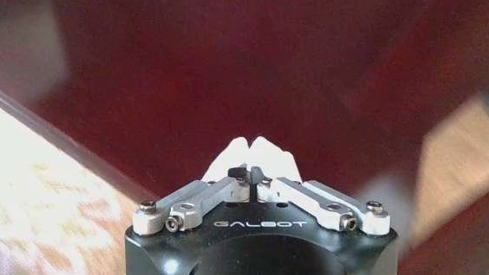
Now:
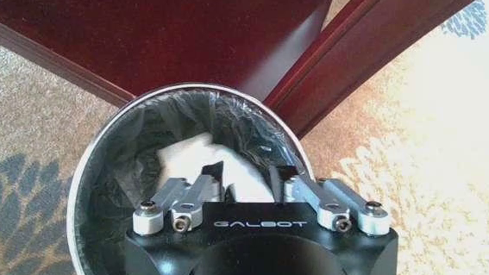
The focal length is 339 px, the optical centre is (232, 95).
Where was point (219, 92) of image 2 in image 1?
out of view
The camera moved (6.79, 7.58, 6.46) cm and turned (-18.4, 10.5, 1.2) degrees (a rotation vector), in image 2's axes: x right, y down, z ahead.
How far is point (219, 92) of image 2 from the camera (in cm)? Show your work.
Same point in image 1: out of view, so can't triangulate
Estimated depth ≈ 35.9 cm
